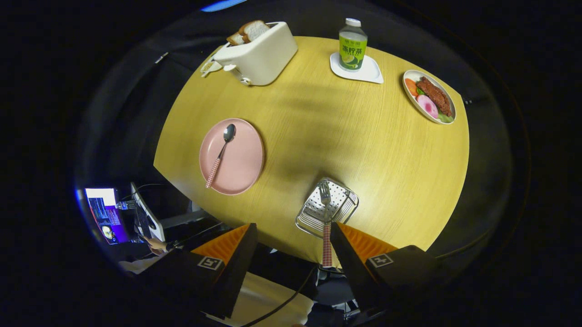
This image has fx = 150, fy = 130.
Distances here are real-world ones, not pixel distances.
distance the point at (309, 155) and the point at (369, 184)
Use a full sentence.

distance from the point at (309, 155) to the point at (369, 184) is roughly 0.147 m

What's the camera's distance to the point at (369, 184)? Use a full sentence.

The estimated depth of the point at (369, 184) from the camera is 0.285 m.

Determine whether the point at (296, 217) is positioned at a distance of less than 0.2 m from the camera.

No

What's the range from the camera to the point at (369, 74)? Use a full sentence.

Along the camera's viewing axis, the point at (369, 74) is 0.274 m out.

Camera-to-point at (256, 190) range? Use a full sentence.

In this image, the depth of the point at (256, 190) is roughly 0.346 m.

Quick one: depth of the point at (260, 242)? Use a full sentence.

Measured from the camera, the point at (260, 242) is 0.349 m away.

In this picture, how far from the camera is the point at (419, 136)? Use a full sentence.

Seen from the camera, the point at (419, 136) lies at a depth of 0.253 m.

